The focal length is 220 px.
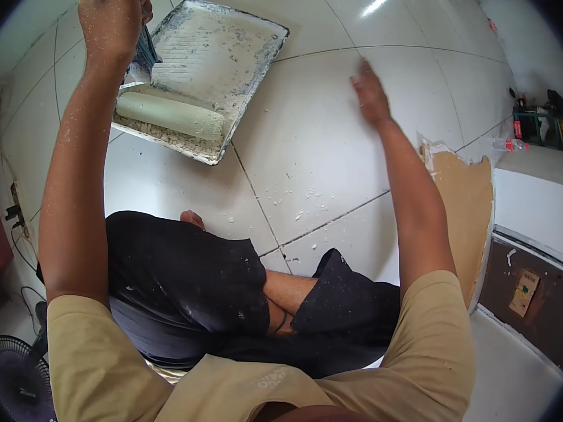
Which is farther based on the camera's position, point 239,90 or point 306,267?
point 306,267

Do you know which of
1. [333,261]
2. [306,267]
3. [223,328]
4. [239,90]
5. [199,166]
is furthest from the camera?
[306,267]

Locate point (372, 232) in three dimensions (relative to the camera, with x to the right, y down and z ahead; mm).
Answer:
(248, 57, 551)

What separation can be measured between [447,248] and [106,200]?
26.72 inches

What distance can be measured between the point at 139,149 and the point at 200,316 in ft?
1.178

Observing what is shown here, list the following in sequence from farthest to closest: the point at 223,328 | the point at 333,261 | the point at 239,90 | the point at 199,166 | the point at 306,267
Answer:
the point at 306,267 > the point at 333,261 > the point at 199,166 > the point at 239,90 > the point at 223,328

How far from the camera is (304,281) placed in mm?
463

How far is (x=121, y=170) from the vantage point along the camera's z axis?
15.02 inches

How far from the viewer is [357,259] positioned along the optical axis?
55.8cm

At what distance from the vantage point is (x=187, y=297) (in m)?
0.269

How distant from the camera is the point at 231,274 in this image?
1.148ft

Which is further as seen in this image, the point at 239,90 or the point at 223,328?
the point at 239,90

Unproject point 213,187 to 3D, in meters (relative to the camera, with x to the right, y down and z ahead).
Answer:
(-0.141, -0.049, 0.436)

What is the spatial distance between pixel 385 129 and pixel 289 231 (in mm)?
324

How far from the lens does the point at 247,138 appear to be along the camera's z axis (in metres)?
0.431

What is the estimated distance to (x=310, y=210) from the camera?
0.499m

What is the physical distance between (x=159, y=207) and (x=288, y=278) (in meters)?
0.321

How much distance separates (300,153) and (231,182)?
16.2cm

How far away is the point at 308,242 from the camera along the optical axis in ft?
1.686

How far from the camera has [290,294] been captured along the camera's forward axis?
43.7 cm

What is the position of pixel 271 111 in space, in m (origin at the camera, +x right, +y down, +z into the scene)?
(-0.020, -0.213, 0.428)

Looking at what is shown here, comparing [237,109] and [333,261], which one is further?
[333,261]

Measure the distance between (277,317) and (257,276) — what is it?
11.4cm
